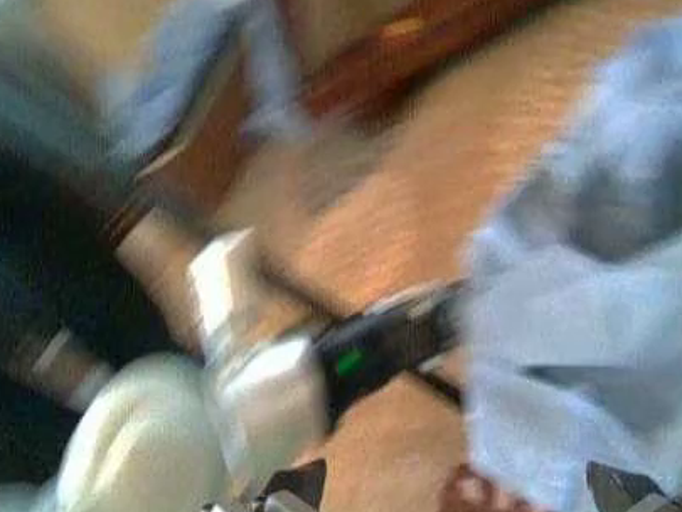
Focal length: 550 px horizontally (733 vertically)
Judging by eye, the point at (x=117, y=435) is 0.325 meters from the camera.
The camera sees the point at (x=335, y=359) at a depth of 0.383 meters.
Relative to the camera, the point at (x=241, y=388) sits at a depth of 0.358 meters.
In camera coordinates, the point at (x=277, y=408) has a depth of 0.360 meters.
